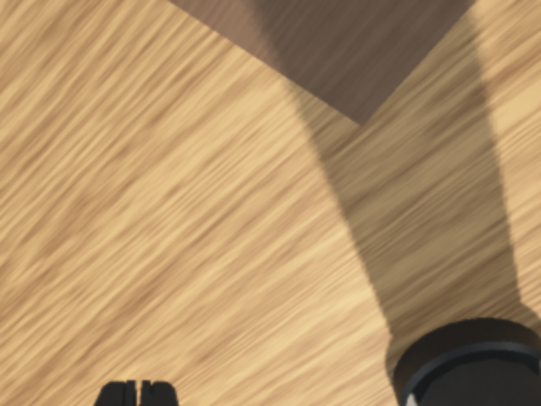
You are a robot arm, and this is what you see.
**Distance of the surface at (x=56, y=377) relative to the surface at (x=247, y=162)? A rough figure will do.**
about 183 mm

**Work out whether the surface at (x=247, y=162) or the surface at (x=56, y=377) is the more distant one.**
the surface at (x=56, y=377)

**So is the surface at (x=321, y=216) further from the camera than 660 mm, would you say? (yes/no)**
no

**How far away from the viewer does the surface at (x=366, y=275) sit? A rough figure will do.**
about 378 mm

